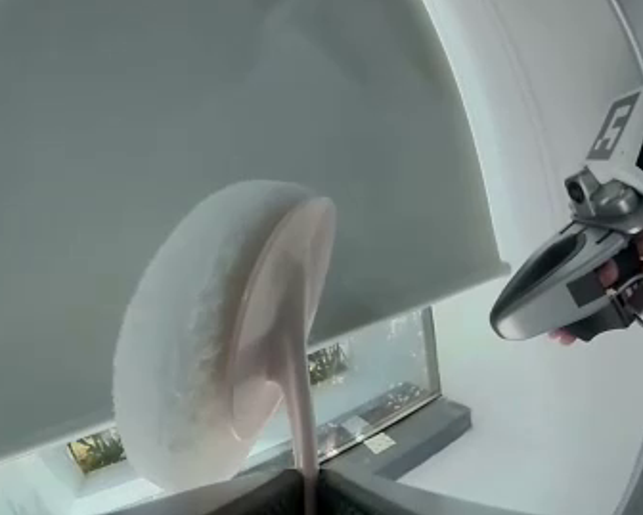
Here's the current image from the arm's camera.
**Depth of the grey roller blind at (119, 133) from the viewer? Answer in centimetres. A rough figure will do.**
Roughly 18 centimetres

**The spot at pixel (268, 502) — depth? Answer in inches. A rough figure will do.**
Roughly 3 inches

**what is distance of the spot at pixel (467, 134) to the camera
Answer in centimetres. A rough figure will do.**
Roughly 36 centimetres

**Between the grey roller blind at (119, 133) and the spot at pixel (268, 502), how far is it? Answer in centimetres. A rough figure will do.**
Roughly 24 centimetres

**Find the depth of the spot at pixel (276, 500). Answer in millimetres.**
Roughly 71 millimetres

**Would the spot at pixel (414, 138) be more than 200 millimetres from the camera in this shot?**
Yep

